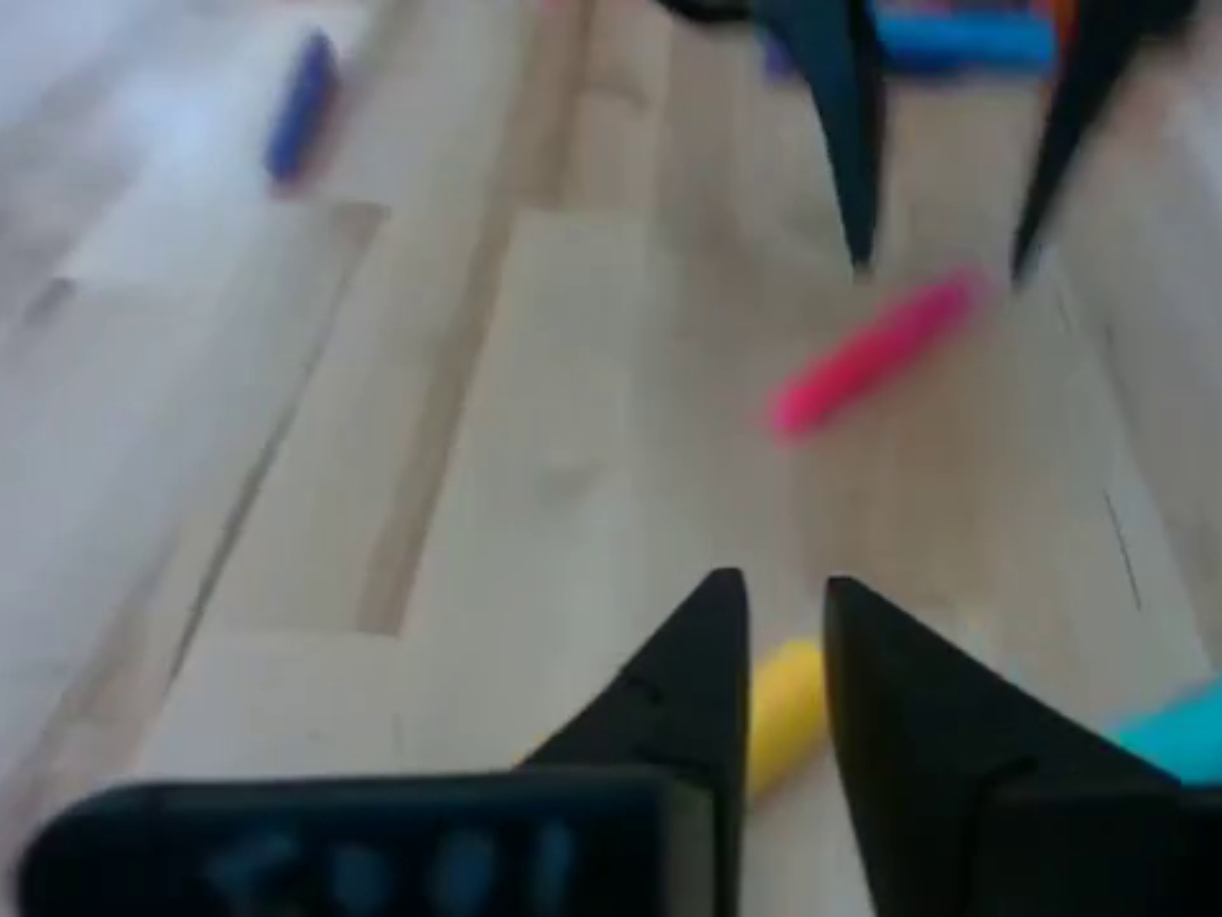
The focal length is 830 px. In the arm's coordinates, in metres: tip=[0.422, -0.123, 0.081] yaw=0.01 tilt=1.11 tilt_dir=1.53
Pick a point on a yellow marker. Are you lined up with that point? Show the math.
Yellow marker: pixel (782, 714)
Spot straight below the gripper: (745, 796)
Offset right in the image: about 0.005 m
Offset up in the image: about 0.009 m
Image right, in the arm's axes = (cos(yaw), sin(yaw)) = (cos(0.01), sin(0.01)) = (1.000, 0.010)
Image up, in the arm's axes = (-sin(yaw), cos(yaw)) = (-0.010, 1.000)
Move = offset right * image right + offset up * image up = 0.005 * (1.000, 0.010) + 0.009 * (-0.010, 1.000) = (0.005, 0.009) m
Target = tip + move = (0.422, -0.123) + (0.005, 0.009) = (0.427, -0.114) m
Length of the move = sqrt(0.005^2 + 0.009^2) = 0.010 m
Lined up (within 0.02 m)? 0.010 < 0.02, so yes
